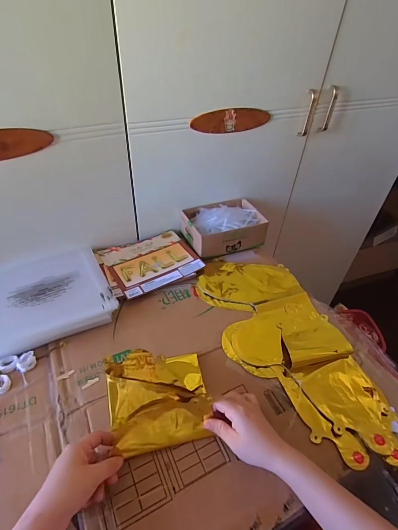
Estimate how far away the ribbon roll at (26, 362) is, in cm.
49.9
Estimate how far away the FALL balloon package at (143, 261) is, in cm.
68.9
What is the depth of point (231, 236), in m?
0.719
